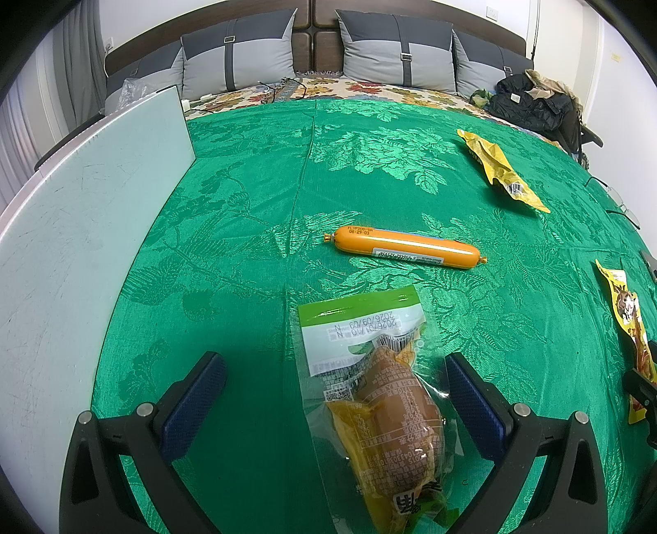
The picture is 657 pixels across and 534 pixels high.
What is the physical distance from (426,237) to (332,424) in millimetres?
112

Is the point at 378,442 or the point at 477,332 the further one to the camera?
the point at 477,332

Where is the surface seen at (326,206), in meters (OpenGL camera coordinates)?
(-0.003, 0.055, -0.179)

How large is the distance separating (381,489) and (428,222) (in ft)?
0.539

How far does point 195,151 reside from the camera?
0.259 metres

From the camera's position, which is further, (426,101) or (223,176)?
(426,101)

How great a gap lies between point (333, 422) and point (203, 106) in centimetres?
105.9

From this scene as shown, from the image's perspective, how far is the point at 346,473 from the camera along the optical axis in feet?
0.271

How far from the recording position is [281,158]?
227mm

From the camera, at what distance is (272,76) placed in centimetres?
80.2

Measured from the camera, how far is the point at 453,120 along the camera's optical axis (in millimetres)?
344

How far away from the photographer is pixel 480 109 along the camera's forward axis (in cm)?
74.9

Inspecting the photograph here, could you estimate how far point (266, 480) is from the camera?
8.0cm

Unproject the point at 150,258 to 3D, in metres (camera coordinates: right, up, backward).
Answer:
(-0.133, 0.017, -0.152)

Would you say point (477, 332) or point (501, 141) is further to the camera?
point (501, 141)

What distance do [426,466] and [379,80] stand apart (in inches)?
48.65

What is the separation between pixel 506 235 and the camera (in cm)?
16.6

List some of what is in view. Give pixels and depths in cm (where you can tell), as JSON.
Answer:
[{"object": "orange sausage", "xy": [405, 249], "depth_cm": 13.9}, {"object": "pale white board", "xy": [70, 230]}, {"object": "green bedspread", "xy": [246, 197], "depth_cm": 18.9}]
